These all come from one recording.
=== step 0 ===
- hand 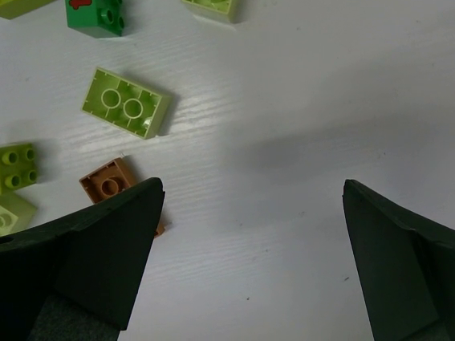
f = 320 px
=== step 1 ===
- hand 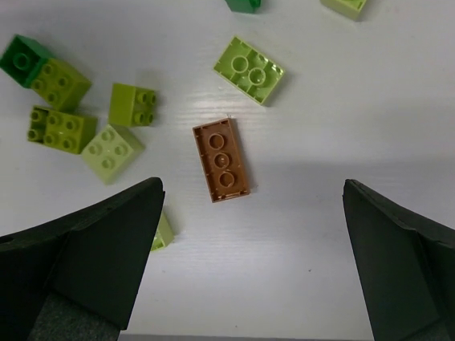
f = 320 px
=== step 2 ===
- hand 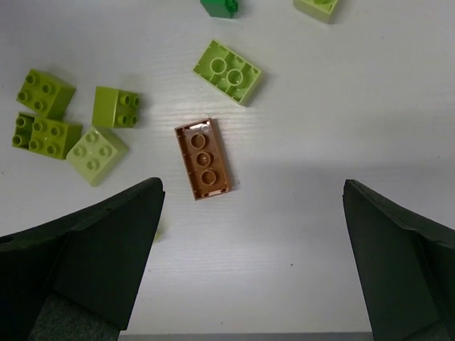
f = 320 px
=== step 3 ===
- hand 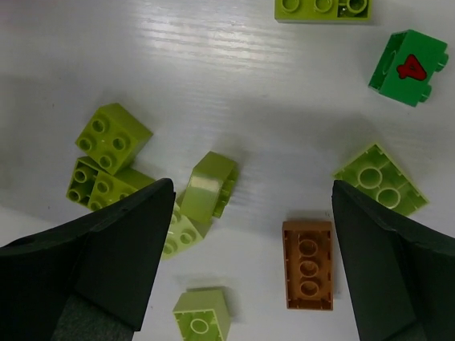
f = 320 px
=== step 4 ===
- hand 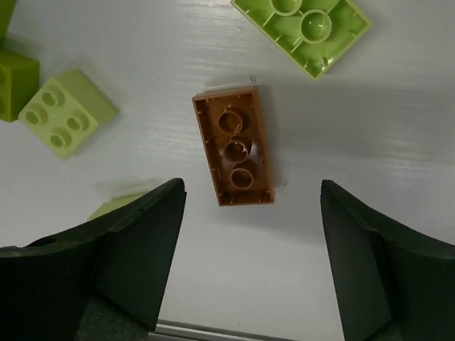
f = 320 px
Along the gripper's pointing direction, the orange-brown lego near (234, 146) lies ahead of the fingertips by 2.7 cm.
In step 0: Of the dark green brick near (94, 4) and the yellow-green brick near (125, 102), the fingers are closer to the yellow-green brick.
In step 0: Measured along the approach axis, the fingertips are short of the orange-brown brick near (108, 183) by 4.3 cm.
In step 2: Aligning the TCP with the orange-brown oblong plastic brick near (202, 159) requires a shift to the left.
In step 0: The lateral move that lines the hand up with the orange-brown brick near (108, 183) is 10.7 cm to the left.
